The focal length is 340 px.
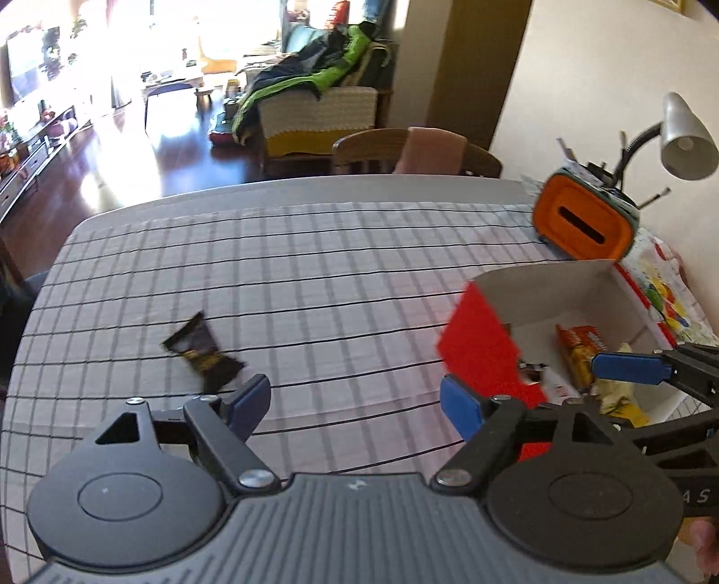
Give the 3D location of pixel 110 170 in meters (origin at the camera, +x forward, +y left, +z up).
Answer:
(2.136, 2.094, 1.098)

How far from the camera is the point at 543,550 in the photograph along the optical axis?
0.116 ft

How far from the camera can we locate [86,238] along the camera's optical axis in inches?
16.90

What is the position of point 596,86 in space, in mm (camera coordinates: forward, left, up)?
(674, -742, 653)

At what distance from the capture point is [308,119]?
1721 millimetres

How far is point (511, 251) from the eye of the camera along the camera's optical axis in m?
0.528

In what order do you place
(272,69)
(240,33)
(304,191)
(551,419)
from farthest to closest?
(240,33) → (272,69) → (304,191) → (551,419)

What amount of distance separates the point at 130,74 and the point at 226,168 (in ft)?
8.942

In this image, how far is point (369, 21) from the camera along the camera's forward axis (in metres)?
1.577

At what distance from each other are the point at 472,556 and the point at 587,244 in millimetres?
605

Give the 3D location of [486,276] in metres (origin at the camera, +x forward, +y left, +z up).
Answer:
(0.312, -0.128, 0.022)

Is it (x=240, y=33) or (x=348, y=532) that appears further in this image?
(x=240, y=33)

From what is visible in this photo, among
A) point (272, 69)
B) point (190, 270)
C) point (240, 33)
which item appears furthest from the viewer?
point (240, 33)

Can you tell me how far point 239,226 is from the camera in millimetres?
482

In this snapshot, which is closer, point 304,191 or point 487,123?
point 304,191

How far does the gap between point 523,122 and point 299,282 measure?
3.639ft

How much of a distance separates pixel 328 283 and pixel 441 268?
0.548 feet

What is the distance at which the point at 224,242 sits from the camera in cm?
45.6

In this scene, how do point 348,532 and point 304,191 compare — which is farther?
point 304,191

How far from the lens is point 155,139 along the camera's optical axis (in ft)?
8.221

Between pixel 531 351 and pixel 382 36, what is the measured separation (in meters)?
2.216

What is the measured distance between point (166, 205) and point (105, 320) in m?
0.255

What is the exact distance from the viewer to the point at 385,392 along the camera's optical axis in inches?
13.14
